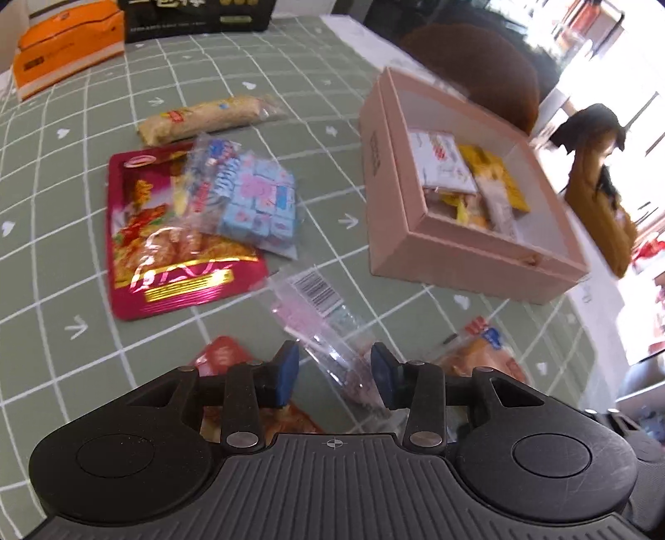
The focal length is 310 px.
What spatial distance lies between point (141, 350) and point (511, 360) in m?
0.239

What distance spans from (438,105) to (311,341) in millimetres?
273

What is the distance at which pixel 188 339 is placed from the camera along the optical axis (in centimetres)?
15.6

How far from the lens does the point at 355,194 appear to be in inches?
9.69

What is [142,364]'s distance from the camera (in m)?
0.141

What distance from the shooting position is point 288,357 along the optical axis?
11.3 centimetres

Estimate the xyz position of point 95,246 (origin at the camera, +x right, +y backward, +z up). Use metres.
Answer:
(-0.153, -0.157, 0.018)

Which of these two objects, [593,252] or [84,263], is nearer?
[84,263]

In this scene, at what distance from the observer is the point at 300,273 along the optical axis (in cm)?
19.8

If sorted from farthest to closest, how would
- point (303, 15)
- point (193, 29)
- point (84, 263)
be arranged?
point (303, 15)
point (193, 29)
point (84, 263)

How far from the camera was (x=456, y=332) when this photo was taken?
0.705ft

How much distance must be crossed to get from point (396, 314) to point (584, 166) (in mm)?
1929

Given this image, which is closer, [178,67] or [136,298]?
[136,298]

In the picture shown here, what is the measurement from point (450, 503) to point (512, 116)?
99.6 centimetres

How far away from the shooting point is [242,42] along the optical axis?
1.084 feet

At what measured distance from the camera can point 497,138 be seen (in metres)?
0.312

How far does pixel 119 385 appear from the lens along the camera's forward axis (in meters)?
0.130

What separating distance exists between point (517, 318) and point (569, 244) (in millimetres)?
96

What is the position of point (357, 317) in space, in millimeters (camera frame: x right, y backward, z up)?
(15, -196, -27)

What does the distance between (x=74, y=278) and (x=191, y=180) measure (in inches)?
3.95

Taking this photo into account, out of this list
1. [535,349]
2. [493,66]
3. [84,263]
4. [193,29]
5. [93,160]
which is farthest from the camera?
[493,66]

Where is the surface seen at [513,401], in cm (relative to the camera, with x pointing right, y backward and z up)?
(5.3, -7.5, -3.7)

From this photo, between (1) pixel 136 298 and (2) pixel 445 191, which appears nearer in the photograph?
(1) pixel 136 298
